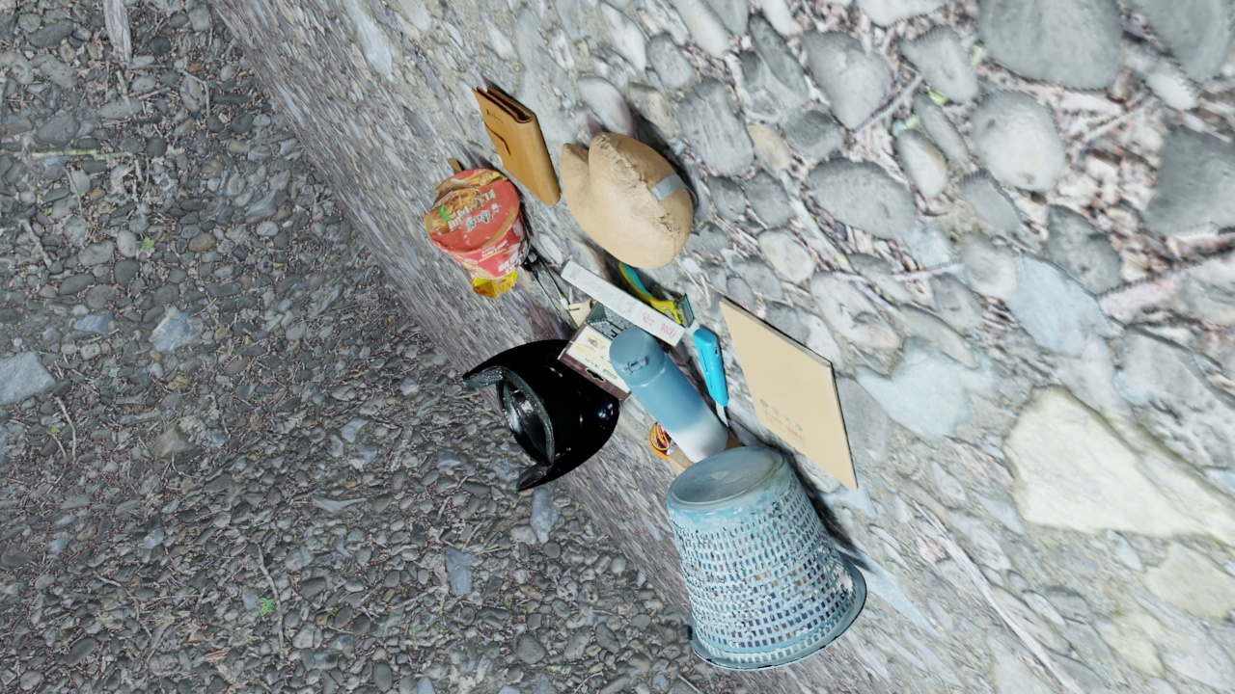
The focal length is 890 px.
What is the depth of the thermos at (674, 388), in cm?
109.5
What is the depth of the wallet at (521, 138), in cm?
105.0
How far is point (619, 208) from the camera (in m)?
0.811
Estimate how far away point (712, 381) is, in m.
1.040
